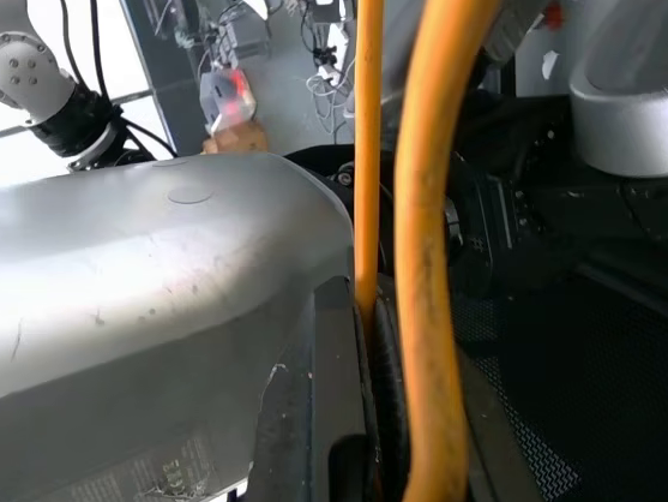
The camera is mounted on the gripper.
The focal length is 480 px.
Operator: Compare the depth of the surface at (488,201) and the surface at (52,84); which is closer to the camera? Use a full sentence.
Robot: The nearer to the camera, of the surface at (488,201) and the surface at (52,84), is the surface at (488,201).
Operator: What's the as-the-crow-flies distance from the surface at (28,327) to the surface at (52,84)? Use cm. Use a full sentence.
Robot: The distance of the surface at (28,327) from the surface at (52,84) is about 30.4 cm.
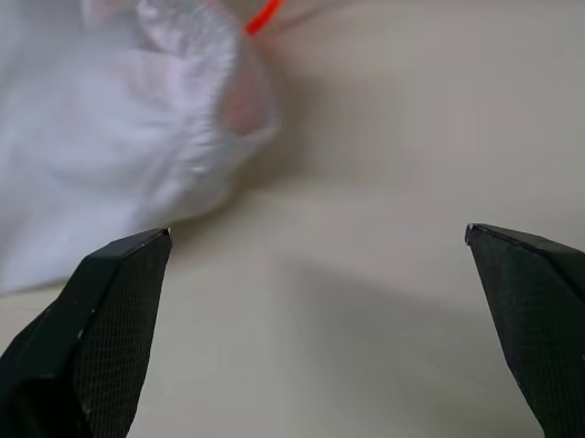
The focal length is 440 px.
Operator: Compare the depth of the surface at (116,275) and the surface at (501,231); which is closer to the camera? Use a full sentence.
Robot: The nearer to the camera, of the surface at (116,275) and the surface at (501,231), is the surface at (116,275).
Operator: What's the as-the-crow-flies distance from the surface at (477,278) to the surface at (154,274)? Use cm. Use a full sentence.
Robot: The distance of the surface at (477,278) from the surface at (154,274) is about 6.8 cm.
